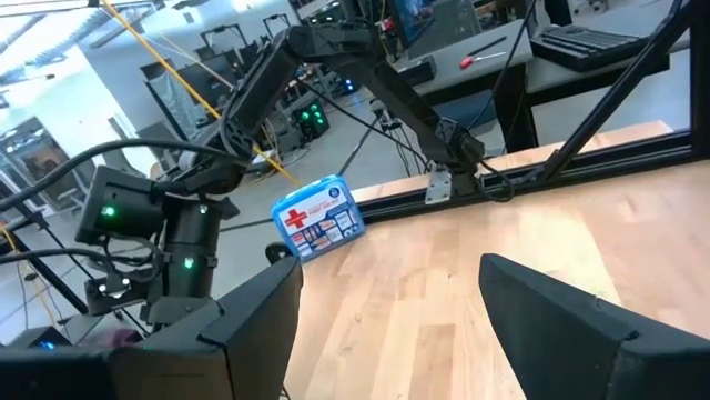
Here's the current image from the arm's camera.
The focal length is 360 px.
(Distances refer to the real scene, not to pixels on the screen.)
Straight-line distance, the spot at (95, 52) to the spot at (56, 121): 1.04 m.
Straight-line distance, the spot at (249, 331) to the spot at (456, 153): 0.62 m.
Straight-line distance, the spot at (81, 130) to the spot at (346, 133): 3.51 m.
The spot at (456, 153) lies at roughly 0.65 m from the camera.
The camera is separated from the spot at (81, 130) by 4.70 m.
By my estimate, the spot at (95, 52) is 4.69 m from the camera.
